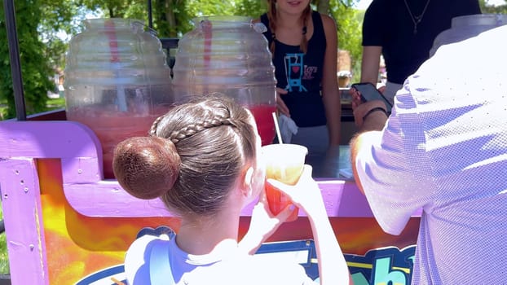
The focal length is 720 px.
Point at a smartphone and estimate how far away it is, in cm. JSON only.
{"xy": [371, 94], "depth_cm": 182.7}
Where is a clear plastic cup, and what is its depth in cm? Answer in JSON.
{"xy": [283, 172], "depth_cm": 155.1}
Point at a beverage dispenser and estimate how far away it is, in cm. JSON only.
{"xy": [116, 81], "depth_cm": 182.1}
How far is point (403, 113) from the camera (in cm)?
134.5
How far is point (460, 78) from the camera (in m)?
1.304
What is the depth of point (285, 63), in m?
2.219
